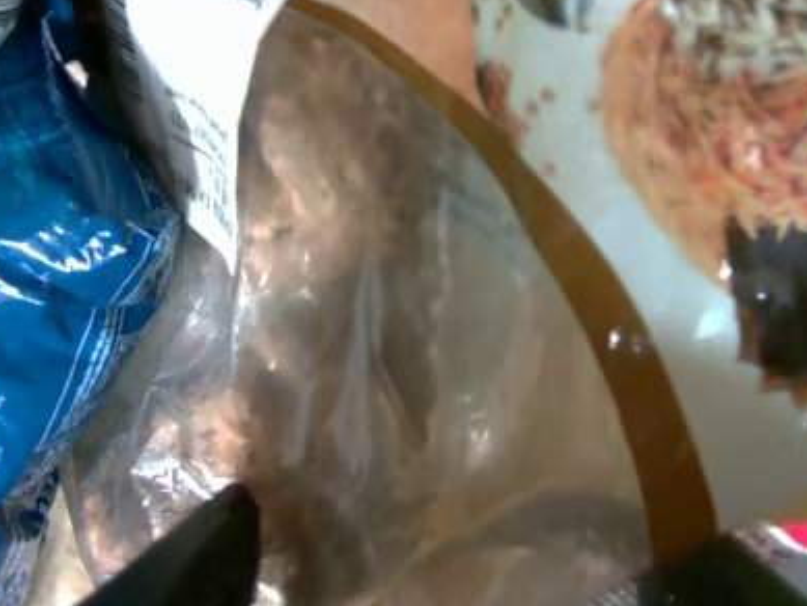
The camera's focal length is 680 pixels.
Input: How would you describe where the blue packet seen at 34,223 is, relative to the fingers, on all three gripper axes? Round it.
Output: 0.05 meters left / 0.04 meters up / 0.02 meters forward.
